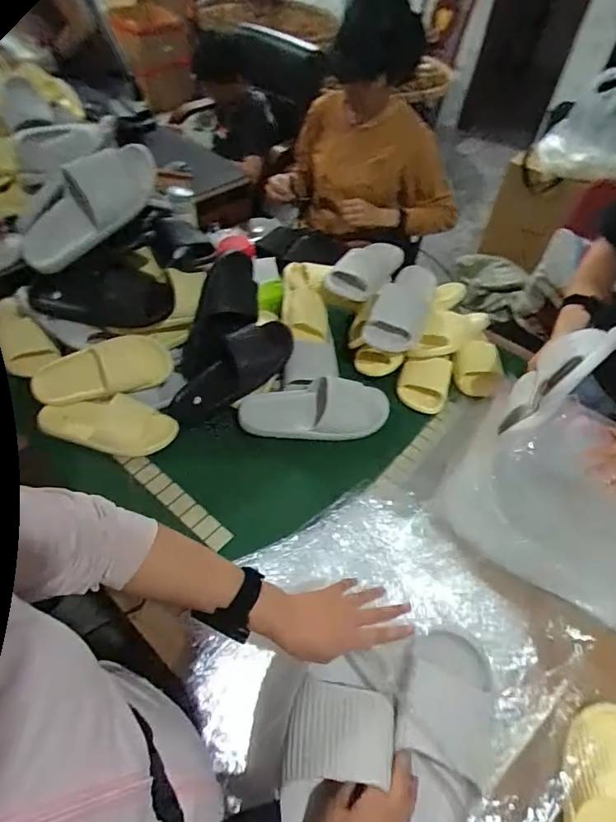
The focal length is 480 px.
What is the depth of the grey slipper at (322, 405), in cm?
92.1
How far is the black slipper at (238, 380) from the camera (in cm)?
94.1
